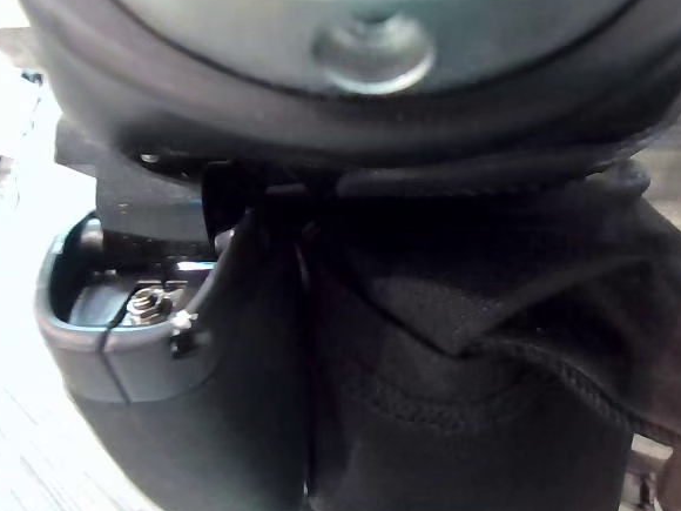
> Give the depth of the surface at [214, 456] relative to the camera. (in mm)
62 millimetres
> The surface at [457, 385] from the surface at [140, 397], distance, in mm?
54 millimetres
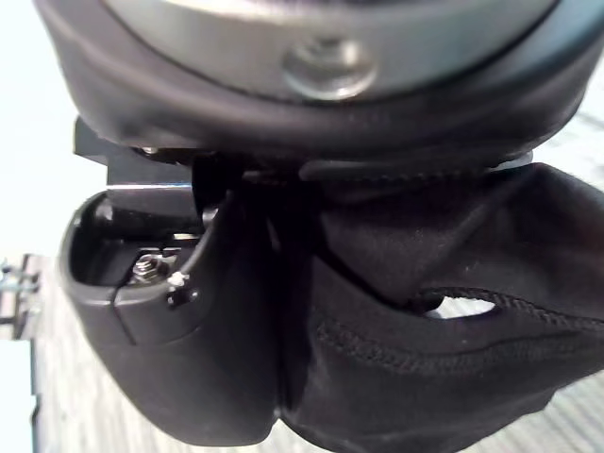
> Give the depth of the surface at [386, 353] relative to the camera. (in mm)
77 millimetres
> The surface at [330, 89] from the surface at [494, 38], distance, in mm?
25 millimetres
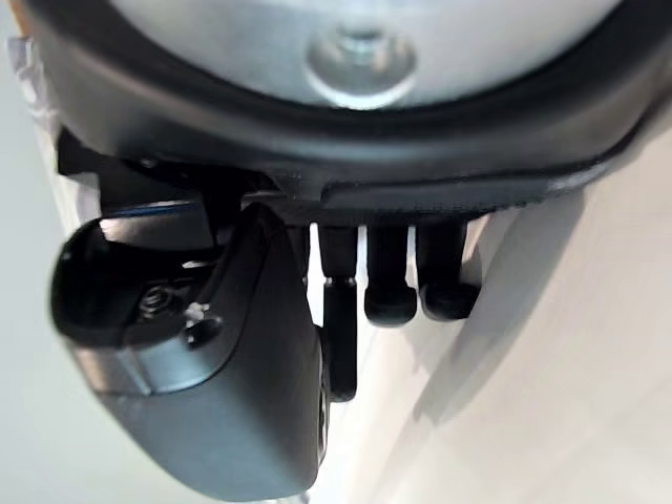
> Give the depth of the surface at [260, 469] relative to the camera. (in mm)
61 millimetres
> The surface at [583, 138] from the surface at [198, 89], distance, in mm?
57 millimetres
